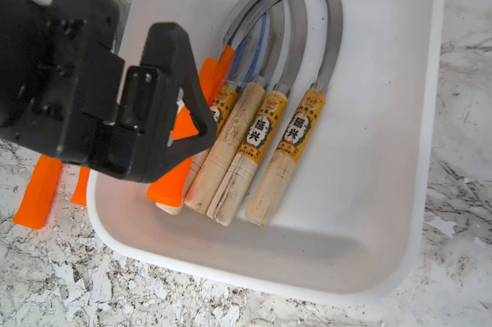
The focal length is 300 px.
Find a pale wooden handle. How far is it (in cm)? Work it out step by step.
Pixel: (213, 171)
Opposite edges: (193, 209), (257, 83)
Apparent size = √((257 - 193)² + (209 - 83)²) = 141 px
True size ≈ 12.8 cm
Distance from the camera = focal length × true size / apparent size = 300 × 12.8 / 141 = 27.2 cm
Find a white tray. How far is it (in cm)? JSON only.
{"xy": [336, 247], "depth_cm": 26.0}
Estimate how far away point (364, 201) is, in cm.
26.4
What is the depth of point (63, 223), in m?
0.324
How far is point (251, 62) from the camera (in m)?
0.301
